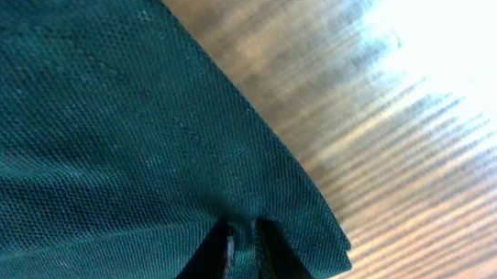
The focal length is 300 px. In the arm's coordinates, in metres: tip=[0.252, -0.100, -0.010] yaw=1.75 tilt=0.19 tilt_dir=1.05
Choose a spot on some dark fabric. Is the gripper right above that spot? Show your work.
Dark fabric: pixel (117, 150)
Where the gripper would land: (244, 230)
Offset right in the picture ≈ -0.032 m
Offset up in the picture ≈ 0.033 m
Picture right, in the arm's axes = (cos(yaw), sin(yaw)) = (cos(1.75), sin(1.75)) = (-0.178, 0.984)
Picture up, in the arm's axes = (-sin(yaw), cos(yaw)) = (-0.984, -0.178)
Move = offset right × picture right + offset up × picture up = -0.032 × (-0.178, 0.984) + 0.033 × (-0.984, -0.178) = (-0.027, -0.037) m
New position = tip + move = (0.252, -0.100) + (-0.027, -0.037) = (0.225, -0.137) m
Length of the move = √((-0.027)² + (-0.037)²) = 0.046 m
Lined up (within 0.02 m)? 0.046 ≥ 0.02, so no
